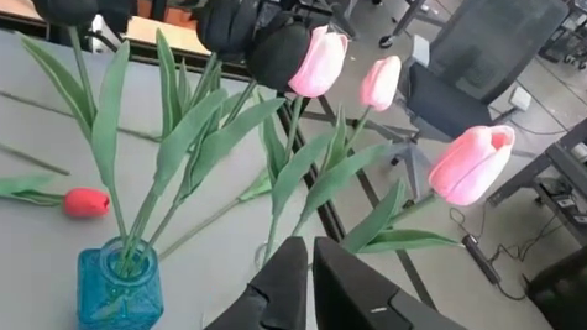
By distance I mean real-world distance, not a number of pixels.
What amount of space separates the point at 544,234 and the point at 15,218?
3044mm

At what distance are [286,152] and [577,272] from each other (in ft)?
7.76

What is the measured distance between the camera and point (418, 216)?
2.24 m

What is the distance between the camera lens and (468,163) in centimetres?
21.7

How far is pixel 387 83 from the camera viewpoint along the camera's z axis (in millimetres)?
341

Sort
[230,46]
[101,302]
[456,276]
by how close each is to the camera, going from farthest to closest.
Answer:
[456,276], [101,302], [230,46]

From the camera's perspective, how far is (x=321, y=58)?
25.9 centimetres

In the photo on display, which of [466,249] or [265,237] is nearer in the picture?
[265,237]

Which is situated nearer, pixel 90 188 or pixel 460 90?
pixel 90 188

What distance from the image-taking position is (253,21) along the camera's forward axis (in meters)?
0.24

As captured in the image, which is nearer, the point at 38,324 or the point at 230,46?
the point at 230,46

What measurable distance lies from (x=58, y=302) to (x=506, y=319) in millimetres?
2206

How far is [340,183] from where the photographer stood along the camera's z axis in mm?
349

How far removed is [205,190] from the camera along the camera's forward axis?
557 millimetres

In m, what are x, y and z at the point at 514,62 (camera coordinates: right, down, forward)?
(1.120, -0.520, 2.110)

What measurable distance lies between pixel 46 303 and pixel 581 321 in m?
2.51

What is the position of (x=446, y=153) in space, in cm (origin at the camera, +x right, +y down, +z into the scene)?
(8.6, -0.6, 23.2)

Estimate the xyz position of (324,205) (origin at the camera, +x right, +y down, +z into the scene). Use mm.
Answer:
(47, 65, 632)

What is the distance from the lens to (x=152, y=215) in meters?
0.49

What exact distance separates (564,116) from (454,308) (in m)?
3.83

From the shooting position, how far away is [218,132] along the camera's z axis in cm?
26.9

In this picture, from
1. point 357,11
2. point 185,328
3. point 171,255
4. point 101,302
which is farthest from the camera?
point 357,11

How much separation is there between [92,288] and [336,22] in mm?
3687
